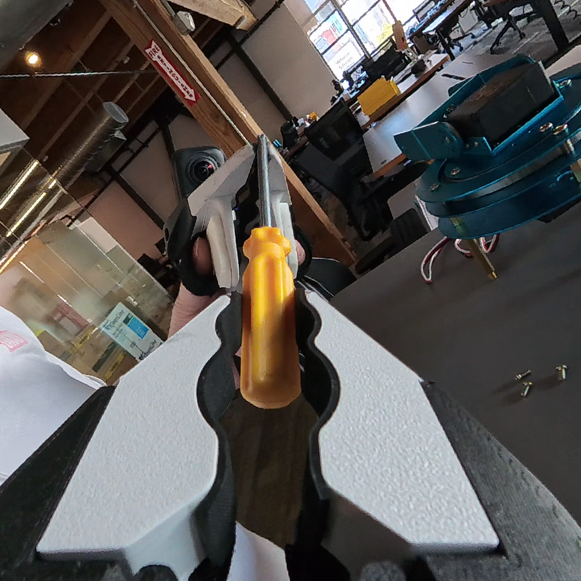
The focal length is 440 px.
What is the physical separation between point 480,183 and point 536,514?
0.689 feet

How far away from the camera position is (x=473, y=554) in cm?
6.1

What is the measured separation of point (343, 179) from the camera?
9.584 ft

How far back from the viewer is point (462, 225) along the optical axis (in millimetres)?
273

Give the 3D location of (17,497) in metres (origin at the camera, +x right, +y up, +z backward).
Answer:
(-0.044, -0.033, -0.067)

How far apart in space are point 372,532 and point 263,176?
0.156m

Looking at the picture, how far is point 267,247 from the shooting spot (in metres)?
0.157

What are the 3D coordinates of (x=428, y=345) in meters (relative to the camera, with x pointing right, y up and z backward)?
(0.091, -0.036, -0.292)

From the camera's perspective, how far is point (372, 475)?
0.072m

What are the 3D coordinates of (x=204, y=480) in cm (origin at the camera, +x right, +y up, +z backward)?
(-1.4, -3.2, -7.0)

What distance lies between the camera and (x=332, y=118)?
400.8cm

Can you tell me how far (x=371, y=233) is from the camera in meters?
2.775

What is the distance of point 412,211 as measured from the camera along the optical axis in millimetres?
1591

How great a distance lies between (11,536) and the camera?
0.199 ft

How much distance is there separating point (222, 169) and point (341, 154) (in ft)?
13.585
